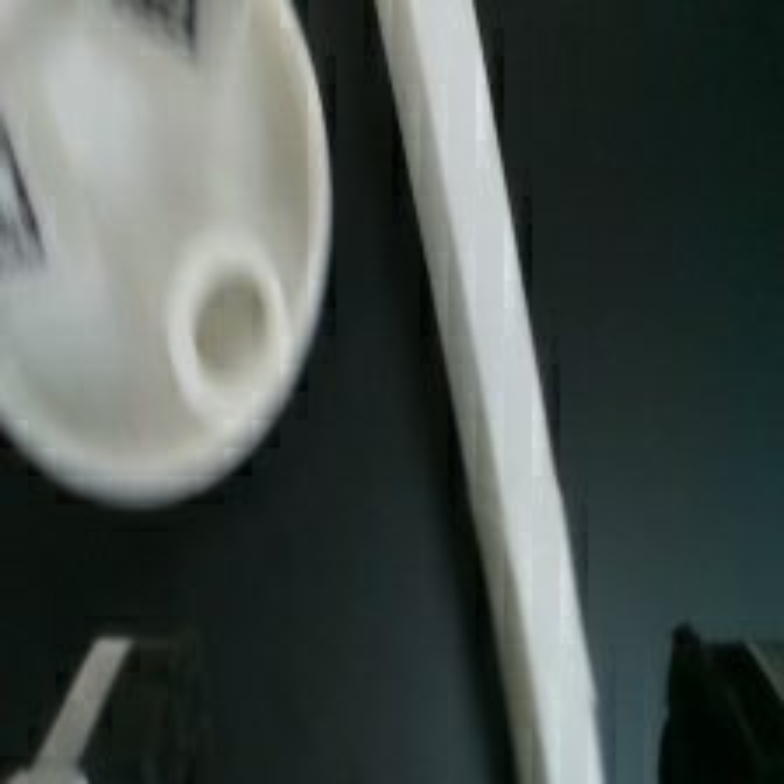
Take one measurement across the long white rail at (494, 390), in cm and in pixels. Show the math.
True size ≈ 3.0 cm
Opposite edges: (454, 398), (537, 383)
Size in the image = √((537 - 454)² + (398 - 383)²) = 84 px
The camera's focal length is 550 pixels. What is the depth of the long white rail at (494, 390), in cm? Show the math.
Distance = focal length × true size / size in the image = 550 × 3.0 / 84 = 19.6 cm
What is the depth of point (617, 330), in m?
0.23
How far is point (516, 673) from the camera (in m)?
0.21
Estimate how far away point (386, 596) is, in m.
0.21
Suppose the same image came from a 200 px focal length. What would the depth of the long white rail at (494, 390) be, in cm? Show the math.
Distance = focal length × true size / size in the image = 200 × 3.0 / 84 = 7.1 cm
